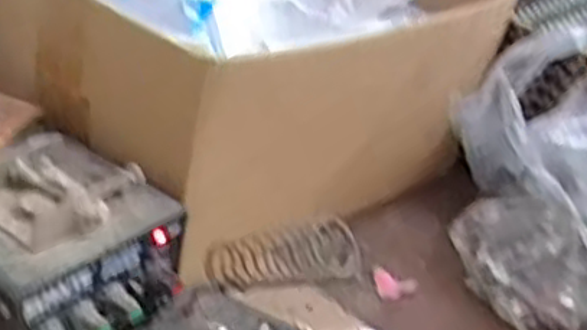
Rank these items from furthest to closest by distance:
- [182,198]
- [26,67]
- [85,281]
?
[26,67], [182,198], [85,281]

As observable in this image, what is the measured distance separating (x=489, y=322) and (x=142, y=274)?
21.8cm

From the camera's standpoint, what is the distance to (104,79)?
0.499m

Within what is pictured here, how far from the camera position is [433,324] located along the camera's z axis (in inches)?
21.71

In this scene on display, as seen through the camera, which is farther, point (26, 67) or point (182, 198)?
point (26, 67)

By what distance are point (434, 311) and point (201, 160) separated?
0.592ft

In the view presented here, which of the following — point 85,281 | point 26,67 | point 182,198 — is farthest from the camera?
point 26,67

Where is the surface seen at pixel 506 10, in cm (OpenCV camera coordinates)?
(13.7, -10.0, 62.8)

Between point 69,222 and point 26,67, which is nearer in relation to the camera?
point 69,222

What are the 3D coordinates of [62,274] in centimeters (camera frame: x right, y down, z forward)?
(-10.5, 5.0, 41.5)

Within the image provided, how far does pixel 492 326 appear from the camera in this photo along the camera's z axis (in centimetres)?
56.1

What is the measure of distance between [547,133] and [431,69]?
0.298ft

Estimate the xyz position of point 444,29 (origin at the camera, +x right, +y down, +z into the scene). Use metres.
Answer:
(0.090, -0.082, 0.577)

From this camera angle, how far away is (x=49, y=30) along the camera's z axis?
20.52 inches

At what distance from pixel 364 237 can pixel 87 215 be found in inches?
9.39

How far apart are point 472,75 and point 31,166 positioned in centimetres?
31.9

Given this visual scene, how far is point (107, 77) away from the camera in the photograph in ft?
1.628

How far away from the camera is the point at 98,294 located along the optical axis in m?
0.443

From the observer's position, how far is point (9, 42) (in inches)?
22.25

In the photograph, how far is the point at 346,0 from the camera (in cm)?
58.6

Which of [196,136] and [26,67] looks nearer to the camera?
[196,136]

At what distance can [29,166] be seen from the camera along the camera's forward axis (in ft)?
1.488

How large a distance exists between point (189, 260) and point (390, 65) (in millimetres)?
164
